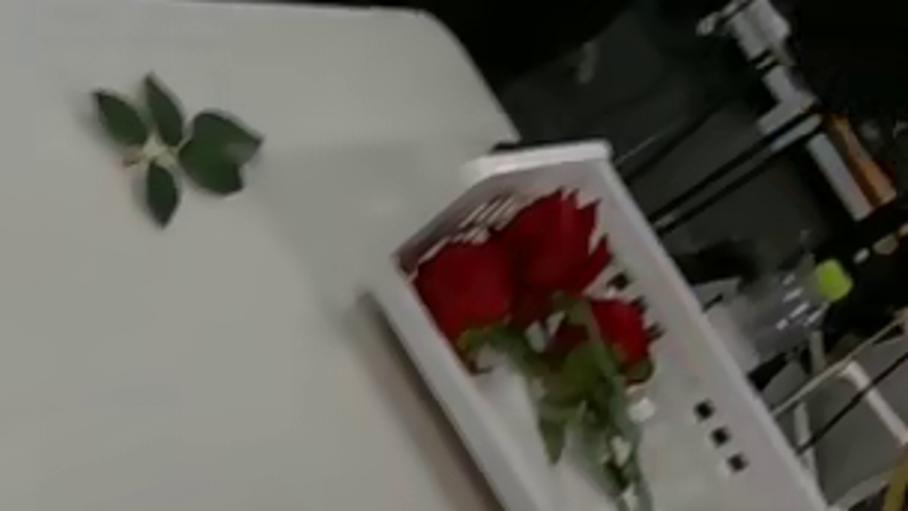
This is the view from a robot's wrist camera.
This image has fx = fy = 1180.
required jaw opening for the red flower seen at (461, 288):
2.5 inches
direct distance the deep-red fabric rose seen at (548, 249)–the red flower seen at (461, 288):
2.8 inches
